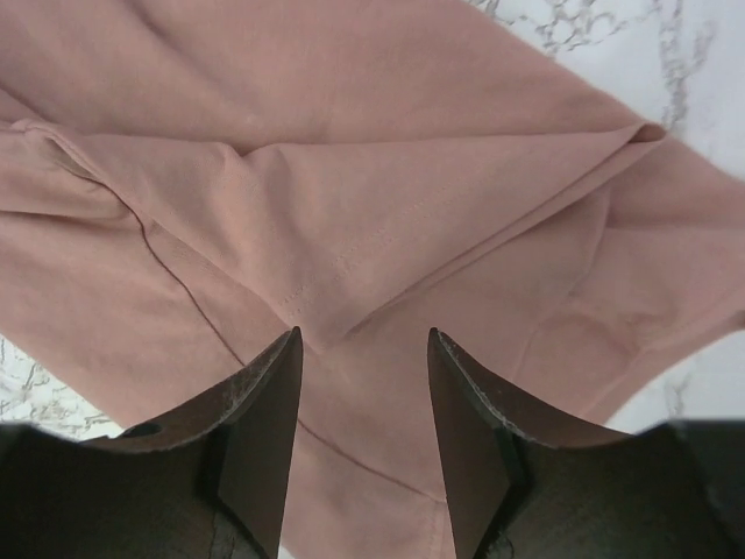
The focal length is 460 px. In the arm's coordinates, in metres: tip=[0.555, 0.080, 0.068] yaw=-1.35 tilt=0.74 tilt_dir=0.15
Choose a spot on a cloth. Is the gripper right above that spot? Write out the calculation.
Cloth: at (368, 174)
Going straight down, the gripper lands at: (357, 313)
Error right in the picture ≈ 0.005 m
Error up in the picture ≈ 0.059 m
Picture right, in the arm's axes = (cos(yaw), sin(yaw)) = (cos(-1.35), sin(-1.35)) = (0.219, -0.976)
Picture up, in the arm's axes = (-sin(yaw), cos(yaw)) = (0.976, 0.219)
Move = error right × picture right + error up × picture up = 0.005 × (0.219, -0.976) + 0.059 × (0.976, 0.219) = (0.059, 0.008) m
Target = tip + move = (0.555, 0.080) + (0.059, 0.008) = (0.614, 0.088) m
Length of the move = √(0.059² + 0.008²) = 0.060 m
Lined up (within 0.02 m)? 0.060 ≥ 0.02, so no
